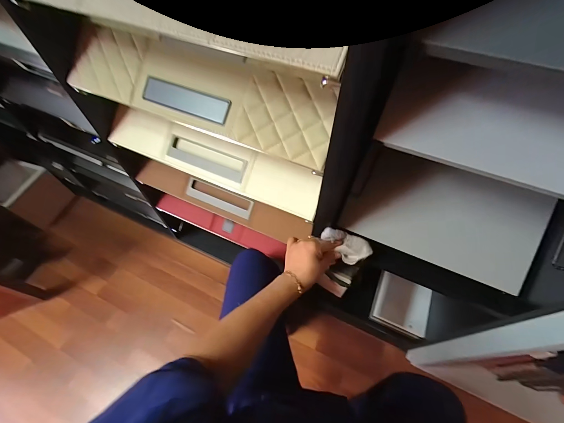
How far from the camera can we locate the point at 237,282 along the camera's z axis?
2.056 ft

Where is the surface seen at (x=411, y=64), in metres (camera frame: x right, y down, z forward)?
(0.161, -0.182, 0.327)

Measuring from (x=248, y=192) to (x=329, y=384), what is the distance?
29.23 inches

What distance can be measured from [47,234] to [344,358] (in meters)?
1.312

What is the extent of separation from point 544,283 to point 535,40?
0.374 m

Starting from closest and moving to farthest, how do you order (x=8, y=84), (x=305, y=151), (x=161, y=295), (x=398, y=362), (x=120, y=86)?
(x=305, y=151), (x=120, y=86), (x=8, y=84), (x=398, y=362), (x=161, y=295)

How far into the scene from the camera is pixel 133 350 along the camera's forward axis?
0.894 m

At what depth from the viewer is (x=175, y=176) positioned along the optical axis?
2.416 ft

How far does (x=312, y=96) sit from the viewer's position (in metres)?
0.405

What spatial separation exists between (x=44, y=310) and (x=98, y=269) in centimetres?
22.2

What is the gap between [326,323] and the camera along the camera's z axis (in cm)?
95.4

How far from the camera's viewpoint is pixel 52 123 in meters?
0.907

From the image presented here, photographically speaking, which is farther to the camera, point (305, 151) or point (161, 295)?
point (161, 295)

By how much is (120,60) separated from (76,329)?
3.271 ft

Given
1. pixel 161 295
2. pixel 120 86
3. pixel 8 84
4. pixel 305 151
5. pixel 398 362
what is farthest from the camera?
pixel 161 295

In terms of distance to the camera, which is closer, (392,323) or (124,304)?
(392,323)

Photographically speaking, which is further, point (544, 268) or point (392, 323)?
point (392, 323)

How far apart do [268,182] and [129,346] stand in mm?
788

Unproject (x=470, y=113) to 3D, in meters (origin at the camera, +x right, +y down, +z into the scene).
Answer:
(0.256, -0.133, 0.359)

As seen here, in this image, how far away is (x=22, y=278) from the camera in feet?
3.751

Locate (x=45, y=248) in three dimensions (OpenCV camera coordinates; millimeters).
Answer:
(-1001, 155, 1118)

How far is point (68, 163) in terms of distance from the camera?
1007mm

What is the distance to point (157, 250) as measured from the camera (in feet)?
3.669
